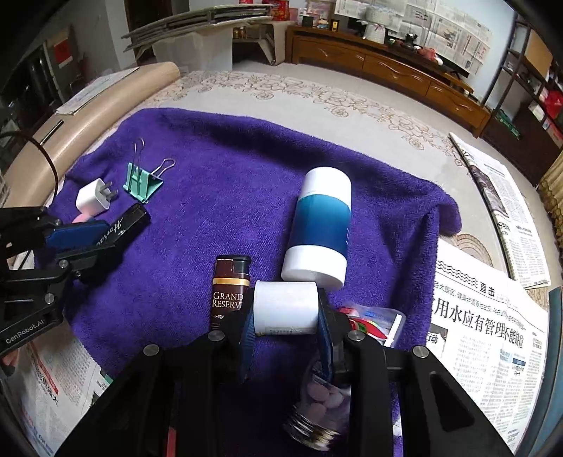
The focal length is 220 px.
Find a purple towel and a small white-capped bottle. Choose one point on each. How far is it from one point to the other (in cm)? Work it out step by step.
Purple towel: pixel (228, 168), depth ≈ 18.0 cm
Small white-capped bottle: pixel (285, 309), depth ≈ 9.8 cm
Difference across the image ≈ 10.8 cm
Depth difference = 18.0 - 9.8 = 8.2 cm
Straight-line distance = √(difference across the image² + depth difference²) = √(10.8² + 8.2²) = 13.6 cm
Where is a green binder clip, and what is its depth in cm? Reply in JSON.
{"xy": [142, 181], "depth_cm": 15.2}
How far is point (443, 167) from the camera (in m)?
0.215
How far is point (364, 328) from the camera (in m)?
0.093
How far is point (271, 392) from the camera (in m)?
0.102
